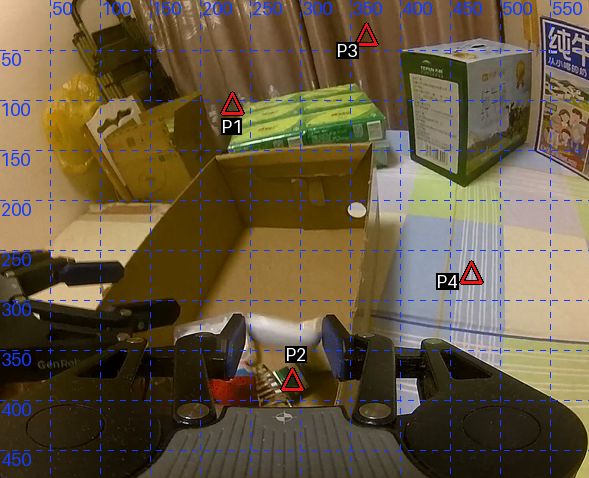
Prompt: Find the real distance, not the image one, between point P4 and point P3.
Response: 128.2 centimeters.

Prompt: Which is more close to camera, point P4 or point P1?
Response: Point P4.

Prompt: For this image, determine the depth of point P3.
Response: 115.9 centimeters.

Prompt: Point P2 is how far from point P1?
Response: 169.4 centimeters.

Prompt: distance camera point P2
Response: 25.1 centimeters.

